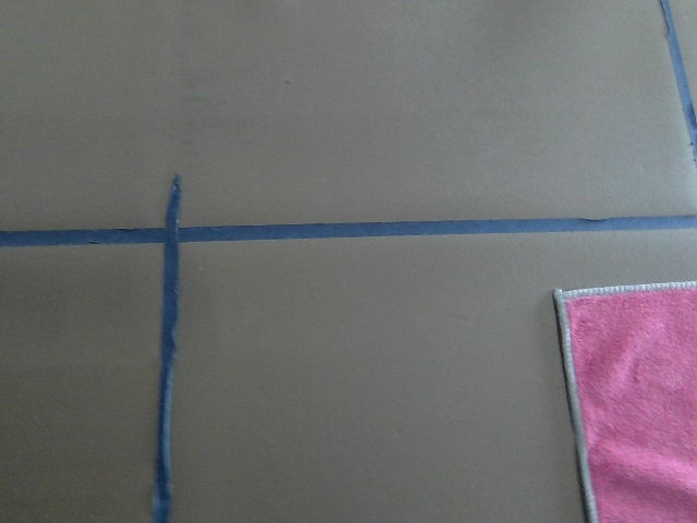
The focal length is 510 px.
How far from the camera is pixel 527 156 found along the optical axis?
352 millimetres

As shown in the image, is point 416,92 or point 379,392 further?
point 416,92

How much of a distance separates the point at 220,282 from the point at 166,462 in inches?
4.04

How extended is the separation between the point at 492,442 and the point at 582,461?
2.26 inches

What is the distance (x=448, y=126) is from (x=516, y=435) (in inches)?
8.06

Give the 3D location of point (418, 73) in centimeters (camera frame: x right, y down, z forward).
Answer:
(4.8, -13.2, 35.0)

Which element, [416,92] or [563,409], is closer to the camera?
[563,409]

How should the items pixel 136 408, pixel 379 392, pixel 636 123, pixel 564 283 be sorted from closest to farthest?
pixel 136 408 → pixel 379 392 → pixel 564 283 → pixel 636 123

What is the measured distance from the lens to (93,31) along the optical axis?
31.9 centimetres

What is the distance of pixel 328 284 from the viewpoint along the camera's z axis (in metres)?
0.311

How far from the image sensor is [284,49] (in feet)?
1.109

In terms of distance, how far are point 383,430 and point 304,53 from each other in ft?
0.813

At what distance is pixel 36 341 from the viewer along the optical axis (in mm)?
277

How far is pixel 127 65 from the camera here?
0.318 m

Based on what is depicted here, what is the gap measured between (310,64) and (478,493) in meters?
0.290

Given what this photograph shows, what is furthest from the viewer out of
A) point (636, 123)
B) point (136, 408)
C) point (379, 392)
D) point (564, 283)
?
point (636, 123)

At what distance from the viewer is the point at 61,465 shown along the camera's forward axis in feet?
0.875

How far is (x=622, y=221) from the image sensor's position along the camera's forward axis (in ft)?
1.162

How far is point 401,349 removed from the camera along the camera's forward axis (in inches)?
12.20

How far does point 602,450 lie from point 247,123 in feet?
0.991

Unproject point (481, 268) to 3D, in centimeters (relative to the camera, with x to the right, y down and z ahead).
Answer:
(8.6, 0.3, 32.9)

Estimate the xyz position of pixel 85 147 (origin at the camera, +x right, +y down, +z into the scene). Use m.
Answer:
(-0.158, -0.070, 0.303)

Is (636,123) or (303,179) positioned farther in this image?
(636,123)
